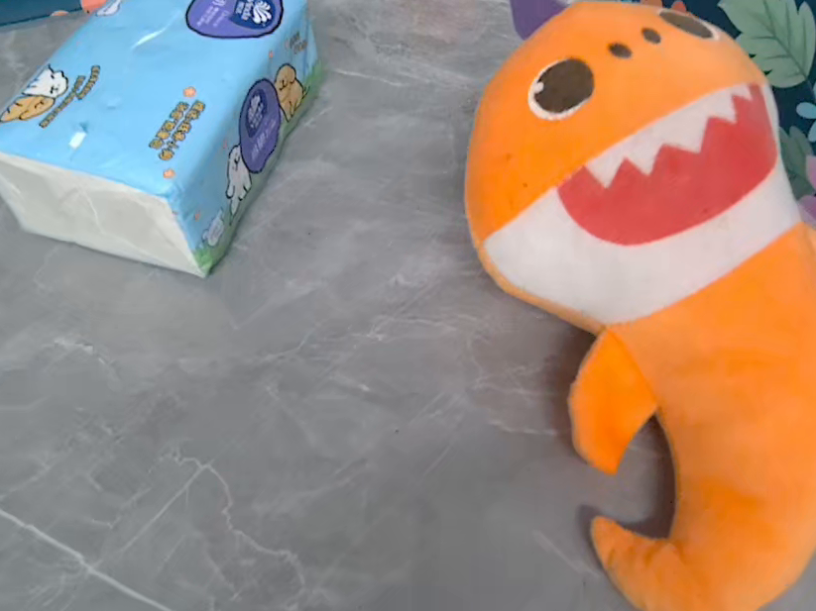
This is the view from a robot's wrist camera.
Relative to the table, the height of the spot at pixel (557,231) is 3 in.
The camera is 9 in above the table.
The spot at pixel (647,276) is 3 in above the table.
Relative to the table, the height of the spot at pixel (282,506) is 0 in.
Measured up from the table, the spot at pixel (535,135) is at 3 in.
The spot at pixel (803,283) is 3 in above the table.
